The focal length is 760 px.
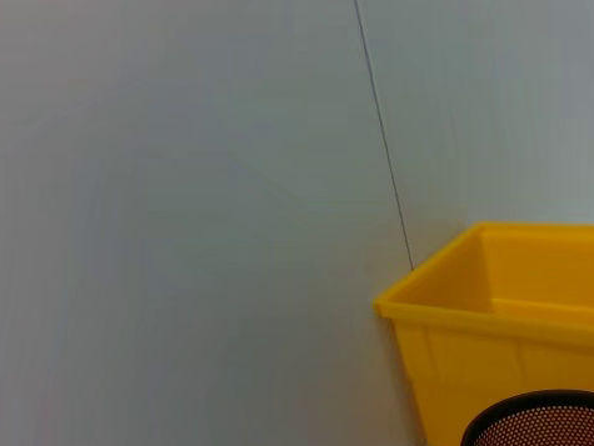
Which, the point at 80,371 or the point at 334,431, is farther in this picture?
the point at 334,431

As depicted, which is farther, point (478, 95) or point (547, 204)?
point (547, 204)

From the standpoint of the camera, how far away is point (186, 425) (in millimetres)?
373

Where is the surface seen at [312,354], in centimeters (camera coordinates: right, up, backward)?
(0.9, -7.6, -44.1)

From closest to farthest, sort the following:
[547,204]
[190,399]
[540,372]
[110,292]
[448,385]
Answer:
[110,292] < [190,399] < [540,372] < [448,385] < [547,204]

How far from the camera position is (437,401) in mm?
491

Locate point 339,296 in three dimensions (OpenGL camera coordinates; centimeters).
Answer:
(2.6, -4.5, -45.9)

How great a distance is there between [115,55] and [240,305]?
0.14 meters

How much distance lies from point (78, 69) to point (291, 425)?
22.7 cm

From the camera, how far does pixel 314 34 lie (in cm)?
43.3

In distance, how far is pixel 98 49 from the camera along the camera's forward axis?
1.072ft

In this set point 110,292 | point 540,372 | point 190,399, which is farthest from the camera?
point 540,372

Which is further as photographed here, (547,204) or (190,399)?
(547,204)

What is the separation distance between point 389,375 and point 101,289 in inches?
9.17

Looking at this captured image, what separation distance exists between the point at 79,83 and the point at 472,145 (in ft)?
1.11

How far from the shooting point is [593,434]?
0.36m

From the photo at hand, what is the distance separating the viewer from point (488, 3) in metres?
0.58

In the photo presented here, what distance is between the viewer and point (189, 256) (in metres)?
0.37

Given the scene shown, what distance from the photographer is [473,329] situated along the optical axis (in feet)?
1.45

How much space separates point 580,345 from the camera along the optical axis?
39.9 centimetres

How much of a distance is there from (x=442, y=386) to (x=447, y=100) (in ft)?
0.66

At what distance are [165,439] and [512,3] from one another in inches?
17.50

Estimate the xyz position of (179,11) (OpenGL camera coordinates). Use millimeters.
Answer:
(-55, 99, -359)
